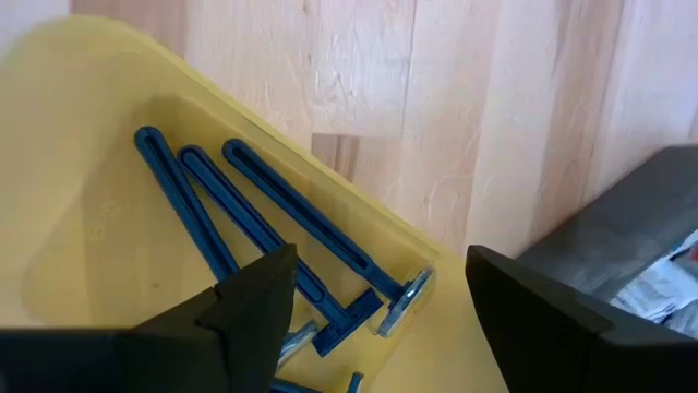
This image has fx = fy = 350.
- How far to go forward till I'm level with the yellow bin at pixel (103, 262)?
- Approx. 3.1 centimetres
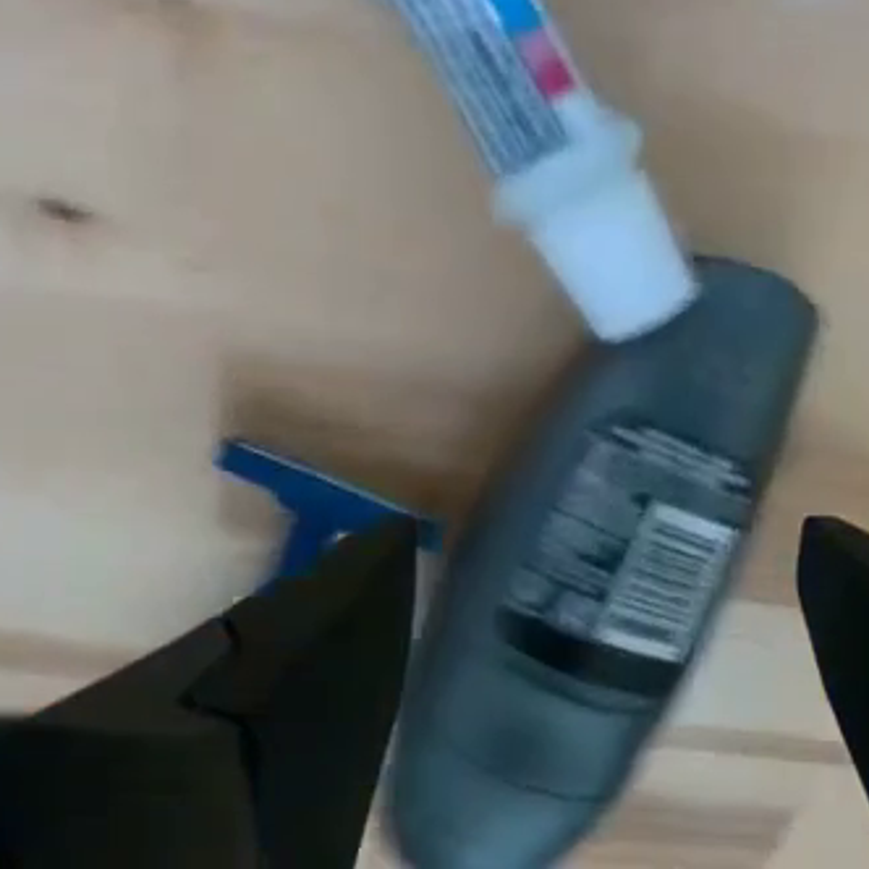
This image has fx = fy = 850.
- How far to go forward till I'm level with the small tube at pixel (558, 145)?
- Approx. 1.4 centimetres
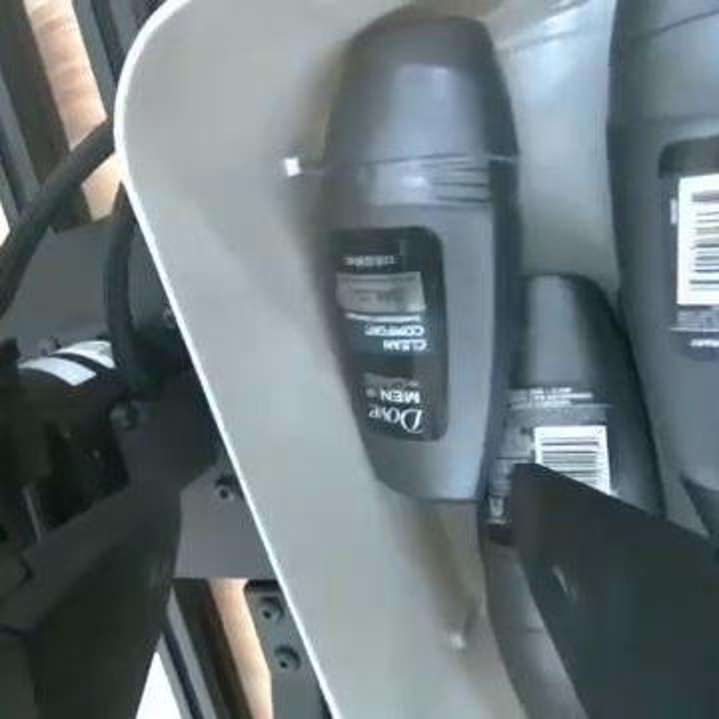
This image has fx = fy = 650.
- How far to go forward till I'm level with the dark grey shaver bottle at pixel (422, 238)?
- Approx. 3.4 centimetres
